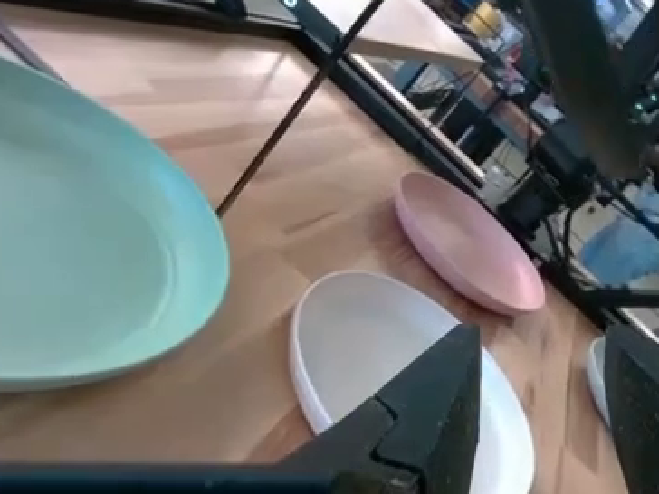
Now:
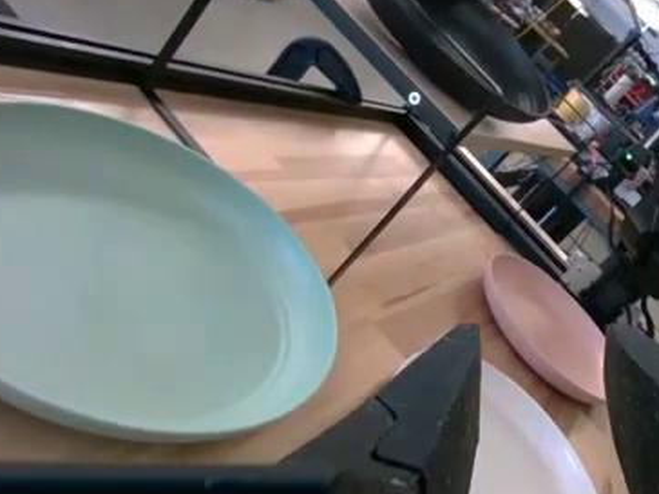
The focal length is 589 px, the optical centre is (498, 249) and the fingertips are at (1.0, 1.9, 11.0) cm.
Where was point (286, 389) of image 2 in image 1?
[176, 325]
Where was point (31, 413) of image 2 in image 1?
out of view
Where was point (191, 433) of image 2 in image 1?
[69, 377]
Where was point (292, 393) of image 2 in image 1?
[182, 328]
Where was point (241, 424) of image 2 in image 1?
[125, 362]
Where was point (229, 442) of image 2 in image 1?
[116, 383]
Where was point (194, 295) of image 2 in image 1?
[59, 234]
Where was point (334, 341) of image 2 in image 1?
[226, 271]
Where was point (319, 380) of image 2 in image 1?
[210, 312]
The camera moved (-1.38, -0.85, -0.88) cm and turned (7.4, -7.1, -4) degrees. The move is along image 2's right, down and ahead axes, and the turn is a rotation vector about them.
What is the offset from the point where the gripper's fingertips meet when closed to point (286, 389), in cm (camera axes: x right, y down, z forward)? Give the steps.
Match in image 1: (176, 325)
Lens distortion: small, but there's too little parallax to triangulate reliably
Depth ≈ 28.8 cm
Right of the camera = (x − centre x) × depth / focal length = (286 − 498) × 28.8 / 589 = -10.4 cm
Down from the camera = (y − centre y) × depth / focal length = (389 − 249) × 28.8 / 589 = 6.8 cm
From the fingertips = (right, down, depth) − fingertips = (-10.4, 6.8, 28.8) − (1.0, 1.9, 11.0) = (-11.4, 4.9, 17.8) cm
Is that point where the fingertips would close? no
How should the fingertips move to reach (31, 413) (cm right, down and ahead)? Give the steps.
Match in image 1: out of view, so can't triangulate
Depth ≈ 20.2 cm
Right of the camera ≈ -16.3 cm
Down from the camera ≈ 5.7 cm
From the fingertips = (right, down, depth) − fingertips = (-16.3, 5.7, 20.2) − (1.0, 1.9, 11.0) = (-17.3, 3.8, 9.2) cm
Is that point where the fingertips would close? no
